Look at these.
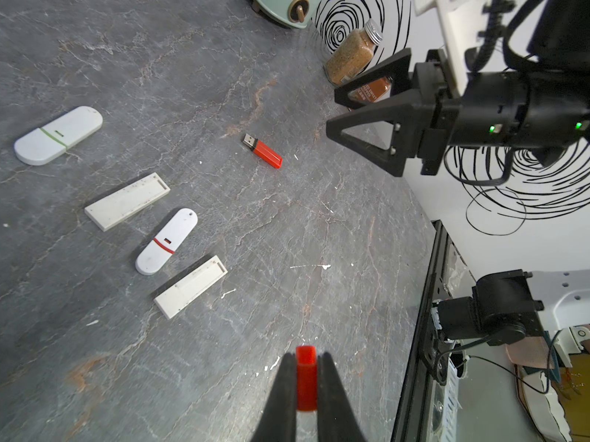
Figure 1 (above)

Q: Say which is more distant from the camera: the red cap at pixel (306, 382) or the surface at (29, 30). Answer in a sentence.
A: That's the surface at (29, 30).
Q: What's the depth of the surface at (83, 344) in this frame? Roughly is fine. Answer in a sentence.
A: It's 15 centimeters away.
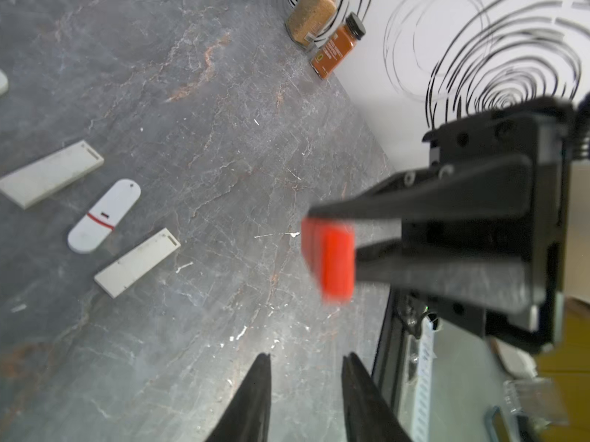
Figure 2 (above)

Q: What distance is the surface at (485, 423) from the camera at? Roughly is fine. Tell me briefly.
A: Maybe 45 centimeters.
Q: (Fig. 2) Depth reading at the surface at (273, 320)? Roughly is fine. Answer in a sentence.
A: It's about 25 centimeters away.
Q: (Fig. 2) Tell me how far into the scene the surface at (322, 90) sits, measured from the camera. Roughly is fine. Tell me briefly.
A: About 50 centimeters from the camera.
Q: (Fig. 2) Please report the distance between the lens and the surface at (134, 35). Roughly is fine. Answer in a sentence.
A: I'd say 26 centimeters.
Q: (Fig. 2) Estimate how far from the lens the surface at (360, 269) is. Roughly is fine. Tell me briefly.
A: Somewhere near 9 centimeters.
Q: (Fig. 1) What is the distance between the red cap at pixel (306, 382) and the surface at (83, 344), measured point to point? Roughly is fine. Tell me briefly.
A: 15 centimeters or so.
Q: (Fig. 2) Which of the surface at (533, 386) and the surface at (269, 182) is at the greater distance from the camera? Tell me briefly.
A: Probably the surface at (533, 386).
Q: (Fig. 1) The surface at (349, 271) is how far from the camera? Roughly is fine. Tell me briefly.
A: Maybe 34 centimeters.
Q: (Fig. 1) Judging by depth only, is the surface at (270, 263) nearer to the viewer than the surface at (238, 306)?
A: No.
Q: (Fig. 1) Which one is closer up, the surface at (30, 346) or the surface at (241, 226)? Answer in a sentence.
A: I'd say the surface at (30, 346).
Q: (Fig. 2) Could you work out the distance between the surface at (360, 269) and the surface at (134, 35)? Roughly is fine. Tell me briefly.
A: 32 centimeters
